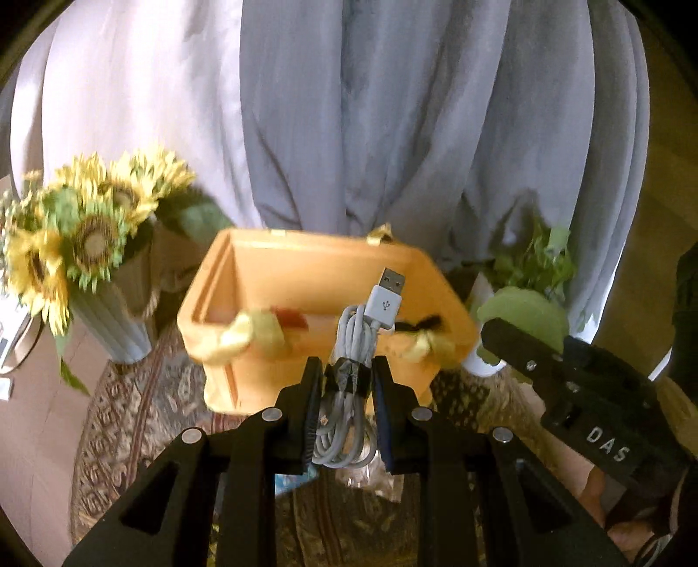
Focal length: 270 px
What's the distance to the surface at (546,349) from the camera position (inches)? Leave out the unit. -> 4.0
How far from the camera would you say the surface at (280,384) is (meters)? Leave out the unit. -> 0.271
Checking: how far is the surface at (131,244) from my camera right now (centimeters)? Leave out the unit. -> 21.2
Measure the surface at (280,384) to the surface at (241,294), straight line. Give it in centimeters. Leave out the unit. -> 16.9
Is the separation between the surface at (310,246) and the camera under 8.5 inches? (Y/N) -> N
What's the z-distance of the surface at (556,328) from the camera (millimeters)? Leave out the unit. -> 107
